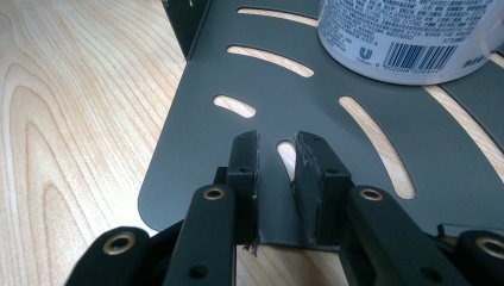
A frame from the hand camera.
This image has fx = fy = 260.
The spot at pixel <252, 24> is 0.0 centimetres above the table.
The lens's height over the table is 10.4 centimetres.
